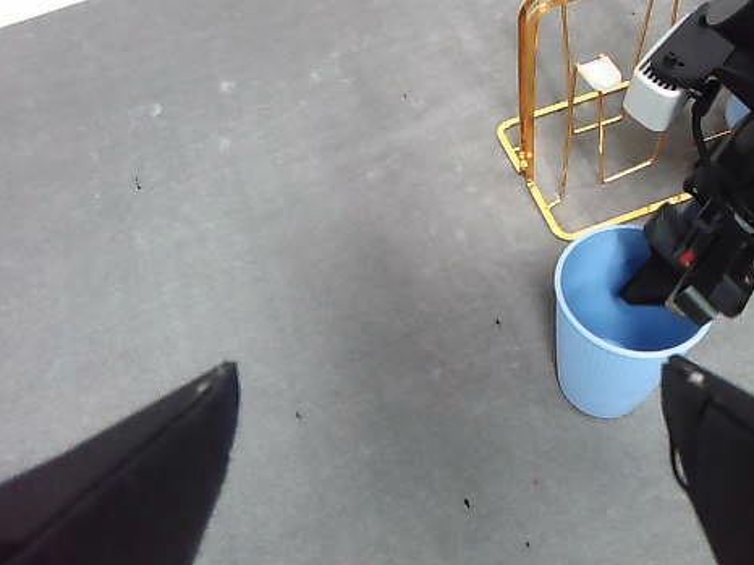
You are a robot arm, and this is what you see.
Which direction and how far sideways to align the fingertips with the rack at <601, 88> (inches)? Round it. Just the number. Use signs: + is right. +4
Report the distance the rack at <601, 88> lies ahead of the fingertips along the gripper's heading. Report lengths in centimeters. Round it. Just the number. 33
